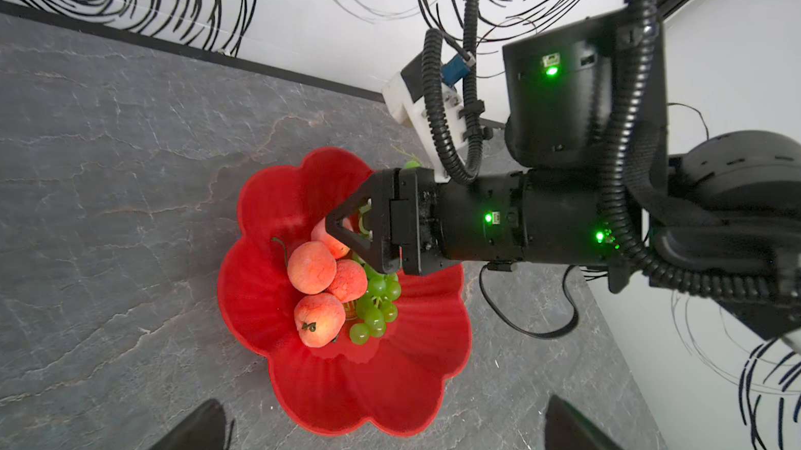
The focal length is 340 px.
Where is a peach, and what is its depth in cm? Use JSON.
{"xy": [320, 314], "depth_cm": 28.6}
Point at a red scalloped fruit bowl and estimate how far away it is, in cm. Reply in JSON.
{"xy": [344, 384], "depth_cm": 29.3}
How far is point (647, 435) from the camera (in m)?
0.55
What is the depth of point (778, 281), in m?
0.13
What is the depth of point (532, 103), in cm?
17.1
